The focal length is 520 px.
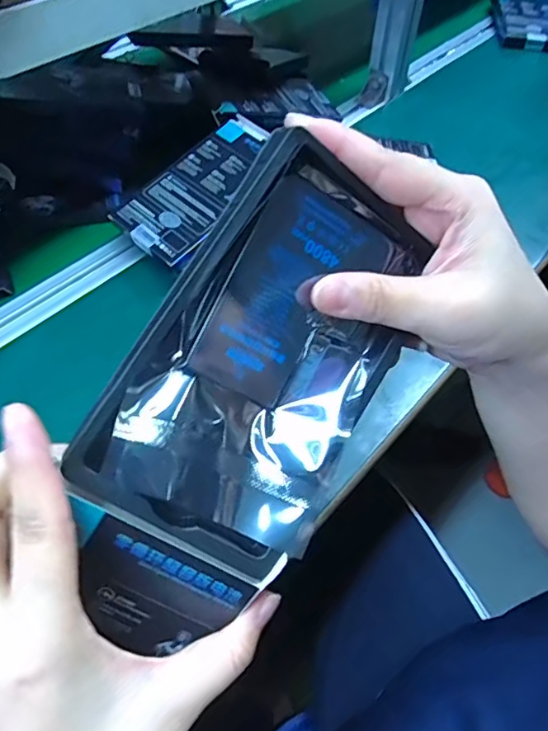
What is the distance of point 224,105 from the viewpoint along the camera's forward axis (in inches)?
22.77

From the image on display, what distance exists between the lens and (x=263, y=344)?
0.716 ft

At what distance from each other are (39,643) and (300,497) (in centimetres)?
10.5

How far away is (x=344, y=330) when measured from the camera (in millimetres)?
229

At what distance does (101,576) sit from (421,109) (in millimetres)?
738

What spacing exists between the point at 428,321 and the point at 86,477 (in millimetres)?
147

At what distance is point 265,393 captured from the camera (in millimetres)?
221

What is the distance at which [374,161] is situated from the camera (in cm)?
20.8

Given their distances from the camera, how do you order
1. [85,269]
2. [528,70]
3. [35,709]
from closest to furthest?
[35,709] < [85,269] < [528,70]

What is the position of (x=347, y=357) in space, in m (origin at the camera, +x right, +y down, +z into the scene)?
(0.033, -0.003, 0.234)

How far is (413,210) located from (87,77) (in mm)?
519

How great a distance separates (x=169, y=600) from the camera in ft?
0.693

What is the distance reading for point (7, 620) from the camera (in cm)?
17.5

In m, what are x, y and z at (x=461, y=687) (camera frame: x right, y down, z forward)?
(0.095, 0.163, 0.265)

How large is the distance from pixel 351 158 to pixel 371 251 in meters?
0.040

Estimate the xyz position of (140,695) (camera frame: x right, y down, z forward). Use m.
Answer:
(-0.048, 0.119, 0.189)

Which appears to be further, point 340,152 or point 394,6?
point 394,6

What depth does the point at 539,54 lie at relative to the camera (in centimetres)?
83.2

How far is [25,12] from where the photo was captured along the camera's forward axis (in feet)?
1.195

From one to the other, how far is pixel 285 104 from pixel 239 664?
61.0cm

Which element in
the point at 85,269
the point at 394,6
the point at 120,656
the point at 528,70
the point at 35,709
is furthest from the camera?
the point at 528,70

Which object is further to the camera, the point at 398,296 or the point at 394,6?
the point at 394,6

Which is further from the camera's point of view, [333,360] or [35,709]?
[333,360]
